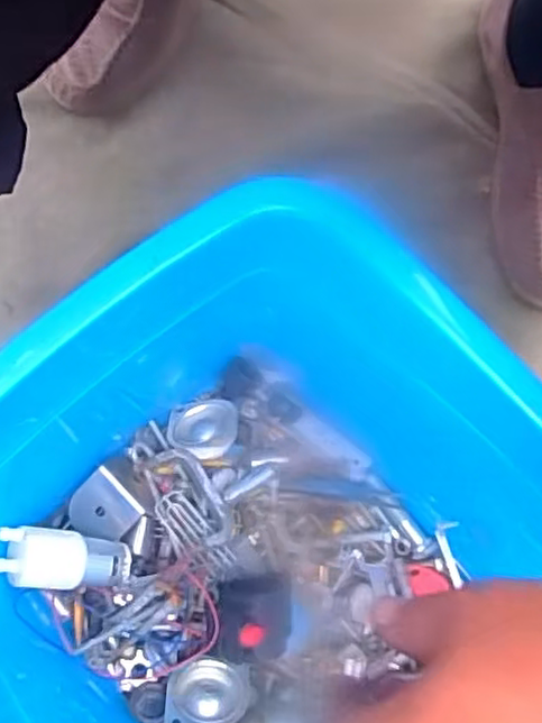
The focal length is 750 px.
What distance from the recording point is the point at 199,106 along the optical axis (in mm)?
589

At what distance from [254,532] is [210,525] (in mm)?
29

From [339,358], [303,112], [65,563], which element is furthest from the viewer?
[303,112]

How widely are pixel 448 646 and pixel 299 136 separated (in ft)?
1.486

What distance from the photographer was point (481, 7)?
24.85 inches

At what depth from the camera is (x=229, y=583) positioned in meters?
0.469

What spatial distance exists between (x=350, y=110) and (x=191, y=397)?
0.259m

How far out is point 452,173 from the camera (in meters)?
0.585

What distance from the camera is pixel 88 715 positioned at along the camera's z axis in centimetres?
44.2

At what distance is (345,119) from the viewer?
599 millimetres

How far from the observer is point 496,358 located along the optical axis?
1.126 ft

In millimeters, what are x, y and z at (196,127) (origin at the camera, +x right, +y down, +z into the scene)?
(-58, -176, 587)

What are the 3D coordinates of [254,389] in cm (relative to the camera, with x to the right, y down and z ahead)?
(-1.2, 1.9, 51.2)

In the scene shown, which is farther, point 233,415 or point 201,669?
point 233,415

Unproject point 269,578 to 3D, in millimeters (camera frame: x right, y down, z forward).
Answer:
(-1, 138, 470)

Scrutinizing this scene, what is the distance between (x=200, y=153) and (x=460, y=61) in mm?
216

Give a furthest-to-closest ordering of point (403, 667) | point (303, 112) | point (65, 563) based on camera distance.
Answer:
point (303, 112) → point (403, 667) → point (65, 563)

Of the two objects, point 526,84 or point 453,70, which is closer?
point 526,84

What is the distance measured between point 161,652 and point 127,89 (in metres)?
0.405

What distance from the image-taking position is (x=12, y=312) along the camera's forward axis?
1.757 feet

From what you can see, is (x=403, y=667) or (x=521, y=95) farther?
(x=521, y=95)

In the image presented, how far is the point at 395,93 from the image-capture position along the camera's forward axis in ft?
1.999
